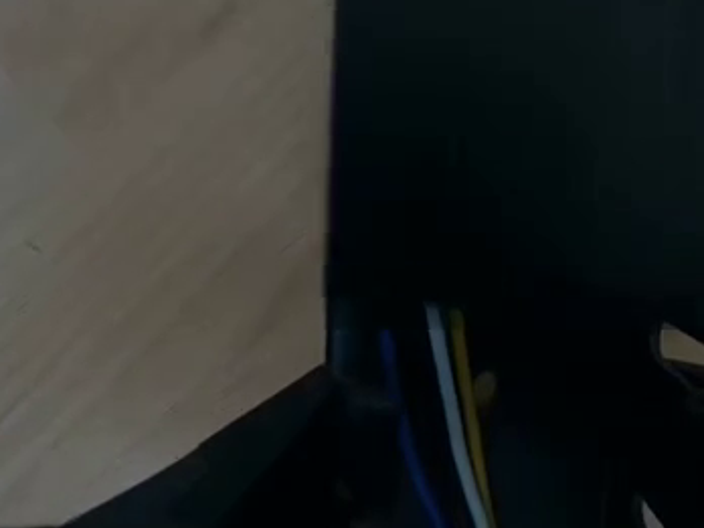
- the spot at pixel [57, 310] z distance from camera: 0.120 metres
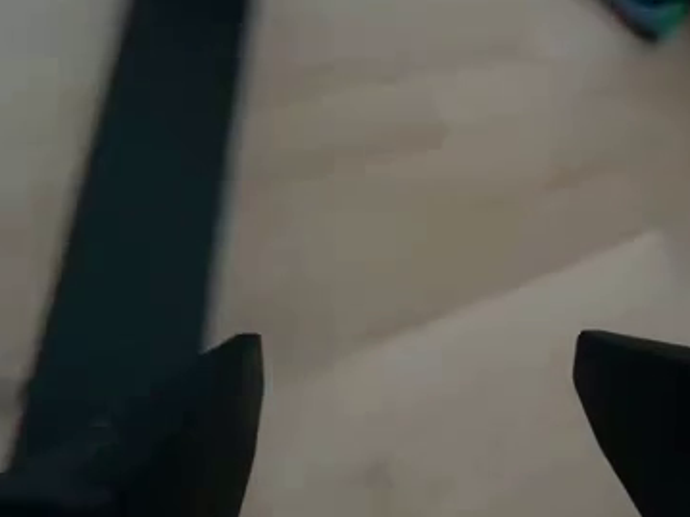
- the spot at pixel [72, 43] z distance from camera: 0.278 metres
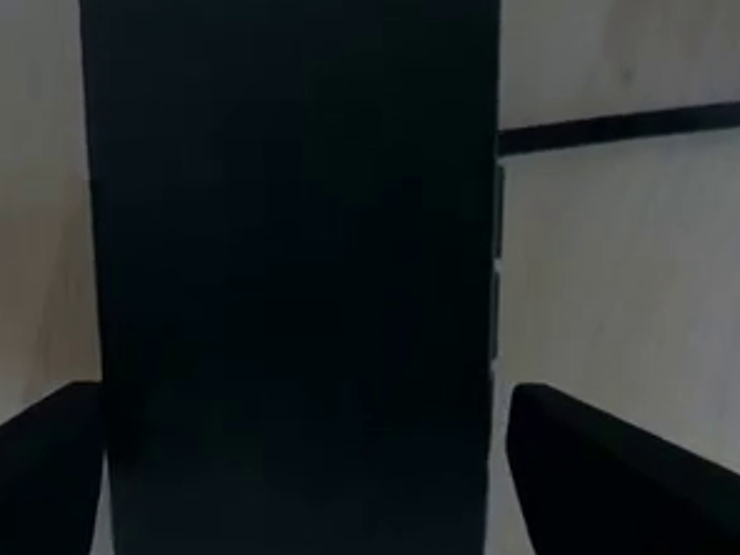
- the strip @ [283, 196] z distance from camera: 0.098 metres
